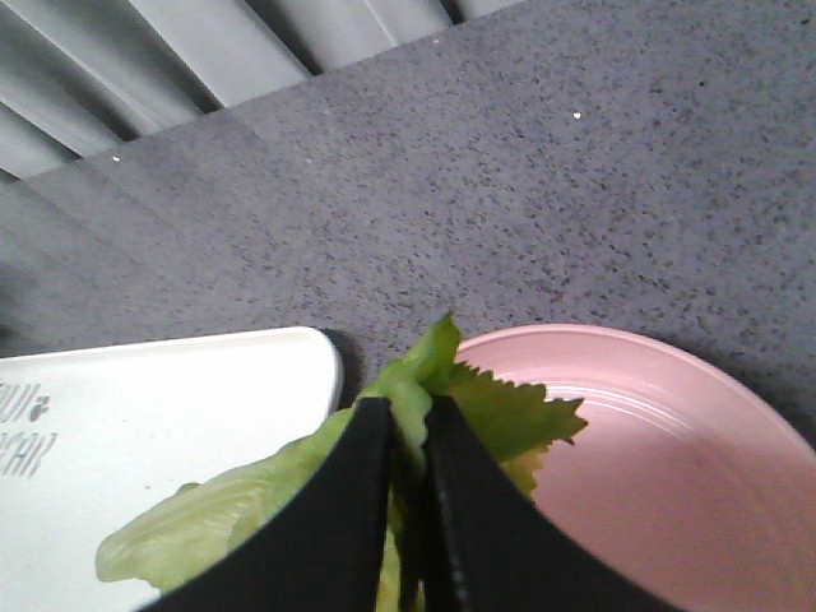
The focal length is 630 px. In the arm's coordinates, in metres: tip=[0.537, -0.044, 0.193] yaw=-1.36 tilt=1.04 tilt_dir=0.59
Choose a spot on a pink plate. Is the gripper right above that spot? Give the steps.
Pink plate: at (686, 483)
Going straight down, the gripper lands at: (605, 553)
Gap right in the picture ≈ 0.030 m
Gap up in the picture ≈ 0.018 m
Picture right, in the arm's axes = (cos(yaw), sin(yaw)) = (cos(-1.36), sin(-1.36)) = (0.209, -0.978)
Picture up, in the arm's axes = (-sin(yaw), cos(yaw)) = (0.978, 0.209)
Move = gap right × picture right + gap up × picture up = 0.030 × (0.209, -0.978) + 0.018 × (0.978, 0.209) = (0.024, -0.026) m
New position = tip + move = (0.537, -0.044) + (0.024, -0.026) = (0.561, -0.070) m
Length of the move = √(0.024² + (-0.026)²) = 0.035 m
Lined up (within 0.02 m)? 0.035 ≥ 0.02, so no
